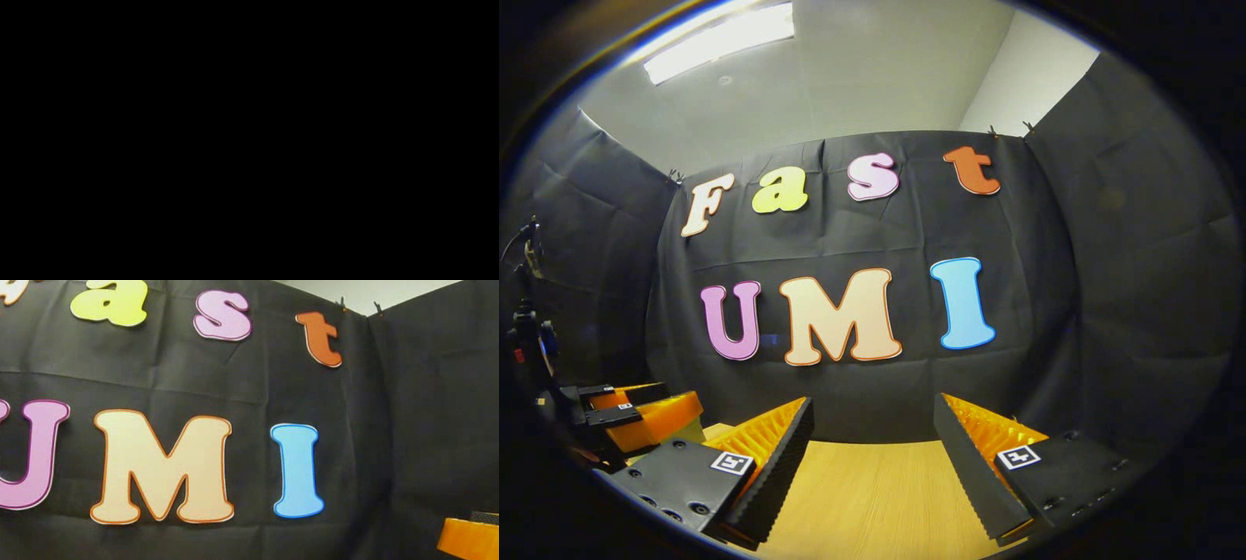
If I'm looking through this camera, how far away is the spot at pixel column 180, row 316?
77.7 cm
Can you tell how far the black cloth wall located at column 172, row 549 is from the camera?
57.3 cm
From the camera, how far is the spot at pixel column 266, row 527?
66.7 cm
